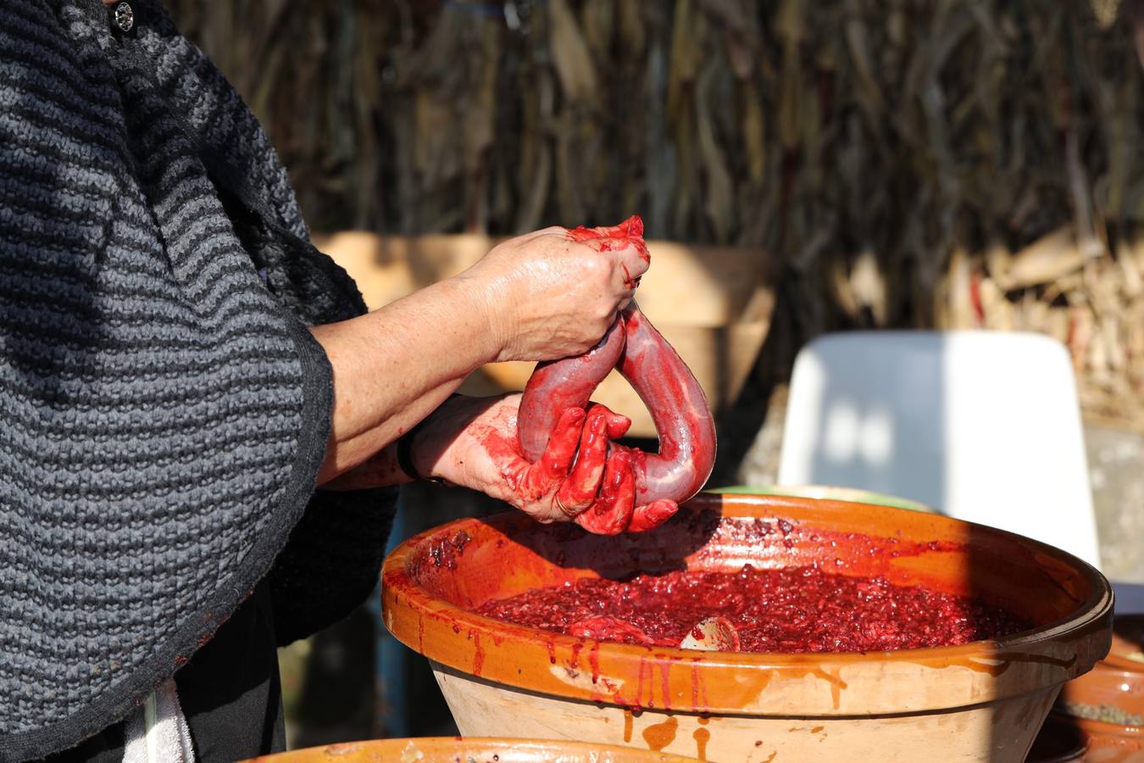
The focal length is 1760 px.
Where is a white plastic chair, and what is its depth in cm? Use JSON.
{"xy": [947, 428], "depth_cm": 244.9}
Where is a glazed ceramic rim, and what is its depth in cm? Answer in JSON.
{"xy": [731, 665], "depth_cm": 116.1}
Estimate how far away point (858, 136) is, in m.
2.993
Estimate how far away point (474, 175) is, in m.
3.072
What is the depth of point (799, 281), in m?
3.054
